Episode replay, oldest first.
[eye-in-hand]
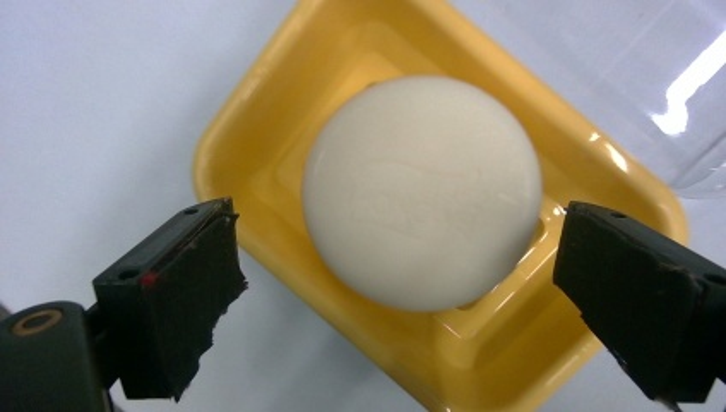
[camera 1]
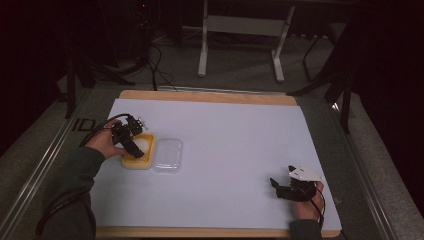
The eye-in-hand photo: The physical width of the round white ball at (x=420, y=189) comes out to 6.3 cm.
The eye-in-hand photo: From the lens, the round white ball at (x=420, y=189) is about 9.6 cm away.
